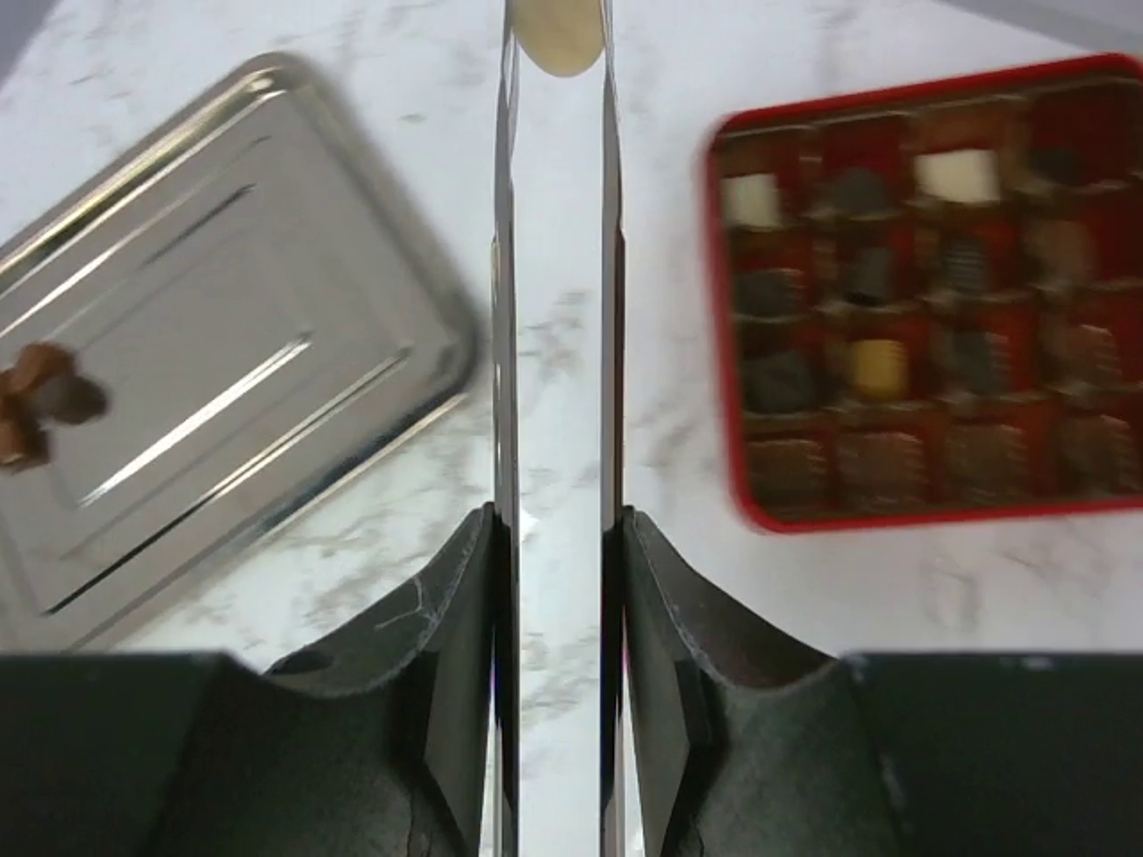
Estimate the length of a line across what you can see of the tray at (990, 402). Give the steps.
True size ~ 18.3 cm
Edges: (919, 86), (949, 521)
Size in pixels = sqrt((949 - 919)**2 + (521 - 86)**2) = 436 px
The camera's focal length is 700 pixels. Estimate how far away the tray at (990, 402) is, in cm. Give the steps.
Depth = focal length * true size / size in pixels = 700 * 18.3 / 436 = 29.4 cm
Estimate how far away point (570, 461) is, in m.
0.351
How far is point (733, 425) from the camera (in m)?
0.282
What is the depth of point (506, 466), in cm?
35.2
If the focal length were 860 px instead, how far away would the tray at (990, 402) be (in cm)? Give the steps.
Depth = focal length * true size / size in pixels = 860 * 18.3 / 436 = 36.1 cm
